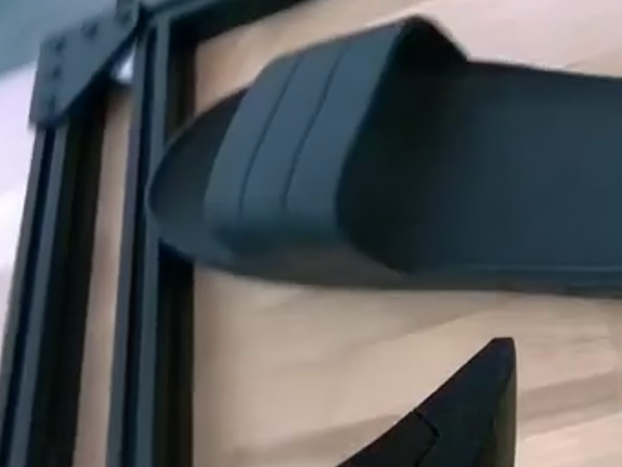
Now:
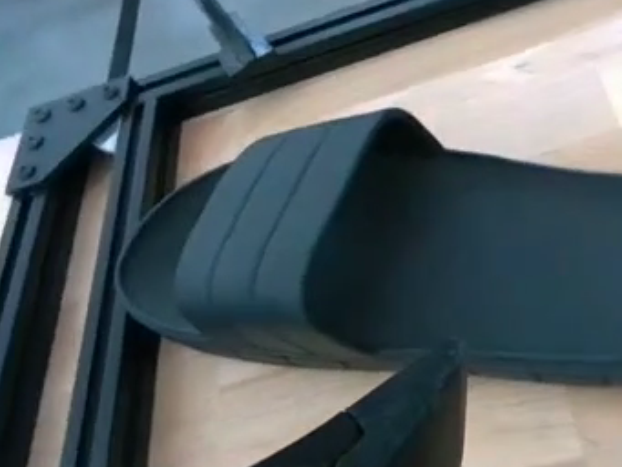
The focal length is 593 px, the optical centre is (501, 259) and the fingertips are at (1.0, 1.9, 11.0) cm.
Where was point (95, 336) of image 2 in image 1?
[131, 270]
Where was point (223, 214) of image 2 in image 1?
[246, 138]
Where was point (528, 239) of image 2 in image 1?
[563, 151]
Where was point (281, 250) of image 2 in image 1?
[309, 173]
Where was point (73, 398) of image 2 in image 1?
[116, 332]
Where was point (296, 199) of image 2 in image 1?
[321, 117]
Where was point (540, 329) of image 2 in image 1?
[578, 242]
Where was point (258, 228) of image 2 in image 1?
[283, 151]
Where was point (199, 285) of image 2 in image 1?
[229, 211]
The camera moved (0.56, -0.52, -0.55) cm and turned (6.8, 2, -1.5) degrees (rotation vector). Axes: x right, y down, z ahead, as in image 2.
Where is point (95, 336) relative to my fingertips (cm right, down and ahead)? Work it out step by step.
Same point in image 1: (131, 270)
Lens distortion: small
Corrected for the turn = (131, 270) rotated by (-6.8, -2, 1.5) degrees = (97, 332)
Shift in y = 332 - 336 = -4 px, too small to triangulate
Depth ≈ 25.5 cm
Right of the camera ≈ -17.7 cm
Down from the camera ≈ 3.3 cm
Offset = (right, down, depth) - fingertips = (-17.7, 3.3, 25.5) - (1.0, 1.9, 11.0) = (-18.7, 1.4, 14.5) cm
Between the fingers? no
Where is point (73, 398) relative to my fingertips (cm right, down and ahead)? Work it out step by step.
Same point in image 1: (116, 332)
Lens distortion: small
Corrected for the turn = (116, 332) rotated by (-6.8, -2, 1.5) degrees = (74, 397)
Shift in x = 74 - 73 = 1 px, too small to triangulate
Depth ≈ 24.2 cm
Right of the camera ≈ -17.7 cm
Down from the camera ≈ 5.7 cm
Offset = (right, down, depth) - fingertips = (-17.7, 5.7, 24.2) - (1.0, 1.9, 11.0) = (-18.7, 3.8, 13.2) cm
Between the fingers? no
